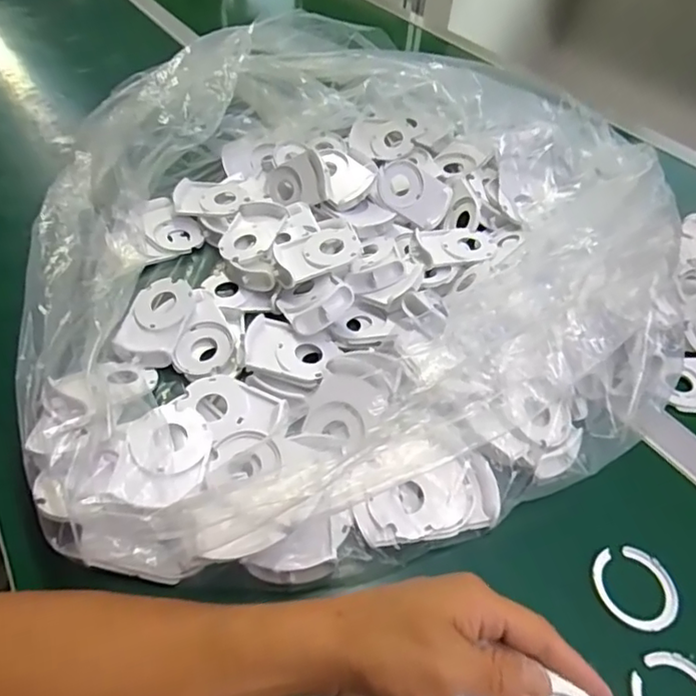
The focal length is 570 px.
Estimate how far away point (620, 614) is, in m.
0.374
